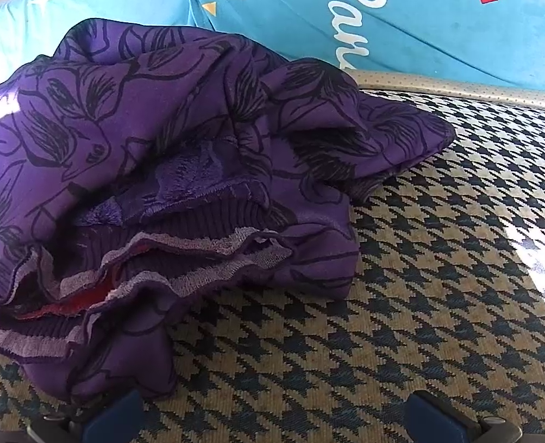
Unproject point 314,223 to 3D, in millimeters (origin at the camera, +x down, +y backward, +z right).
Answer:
(1, -207, 22)

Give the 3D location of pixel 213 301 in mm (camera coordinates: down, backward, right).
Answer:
(44, -220, -33)

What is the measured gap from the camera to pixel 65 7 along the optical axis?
394 millimetres

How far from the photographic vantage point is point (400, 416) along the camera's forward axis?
0.16 metres

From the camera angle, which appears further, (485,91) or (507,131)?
(485,91)

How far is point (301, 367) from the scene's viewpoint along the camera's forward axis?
18.5cm

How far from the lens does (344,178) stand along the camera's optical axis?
25.2cm

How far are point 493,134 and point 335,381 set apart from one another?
297 millimetres

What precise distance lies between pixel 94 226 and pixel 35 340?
6.2 cm

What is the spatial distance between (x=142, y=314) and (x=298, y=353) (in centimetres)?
8.0

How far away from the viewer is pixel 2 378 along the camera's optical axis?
0.571 feet

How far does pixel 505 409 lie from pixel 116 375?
7.12 inches

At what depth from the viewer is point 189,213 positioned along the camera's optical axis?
0.18 meters

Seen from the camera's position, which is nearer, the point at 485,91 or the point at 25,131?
the point at 25,131

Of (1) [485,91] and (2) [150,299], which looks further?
(1) [485,91]

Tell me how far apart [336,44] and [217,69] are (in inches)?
10.55

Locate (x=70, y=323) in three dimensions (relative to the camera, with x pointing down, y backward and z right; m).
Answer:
(0.043, -0.162, -0.091)

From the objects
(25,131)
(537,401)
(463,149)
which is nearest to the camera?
(537,401)

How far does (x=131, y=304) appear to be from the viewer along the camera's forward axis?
0.516 ft

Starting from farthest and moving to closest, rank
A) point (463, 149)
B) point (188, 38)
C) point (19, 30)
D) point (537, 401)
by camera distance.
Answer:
1. point (19, 30)
2. point (463, 149)
3. point (188, 38)
4. point (537, 401)

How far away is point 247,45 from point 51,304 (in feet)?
0.59

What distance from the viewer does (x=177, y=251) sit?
163 millimetres

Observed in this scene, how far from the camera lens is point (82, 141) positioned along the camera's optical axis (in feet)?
0.60
